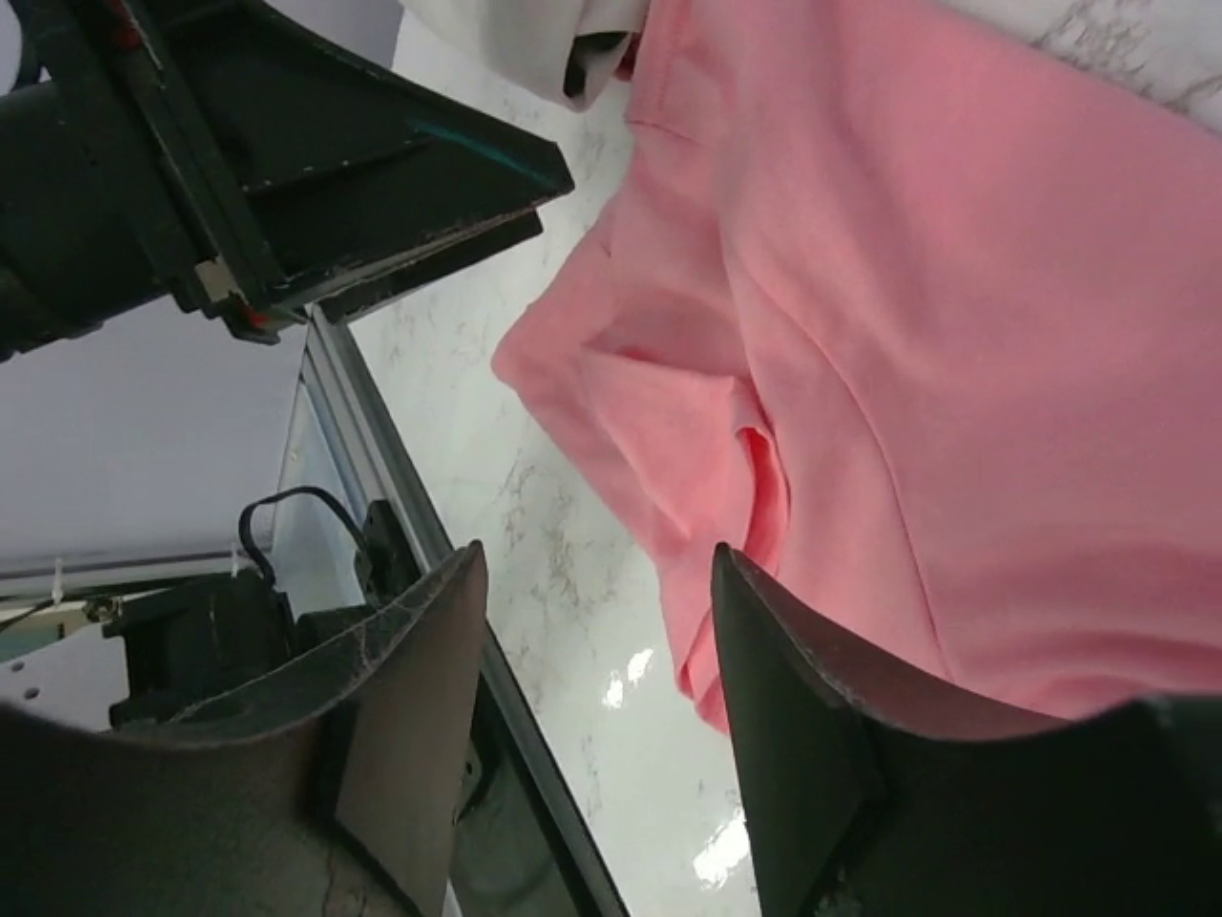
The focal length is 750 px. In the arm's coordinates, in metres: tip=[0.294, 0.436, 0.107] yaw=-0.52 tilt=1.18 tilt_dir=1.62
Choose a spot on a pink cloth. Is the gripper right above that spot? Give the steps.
Pink cloth: at (881, 335)
Where the gripper would land: (833, 542)
Error right in the image: about 0.020 m
Error up in the image: about 0.050 m
Image right, in the arm's axes = (cos(yaw), sin(yaw)) = (cos(-0.52), sin(-0.52)) = (0.868, -0.497)
Image up, in the arm's axes = (-sin(yaw), cos(yaw)) = (0.497, 0.868)
Move = error right * image right + error up * image up = 0.020 * (0.868, -0.497) + 0.050 * (0.497, 0.868) = (0.042, 0.033) m
Goal = tip + move = (0.294, 0.436) + (0.042, 0.033) = (0.336, 0.469) m
Length of the move = sqrt(0.042^2 + 0.033^2) = 0.053 m
Lined up (within 0.02 m)? 0.053 >= 0.02, so no
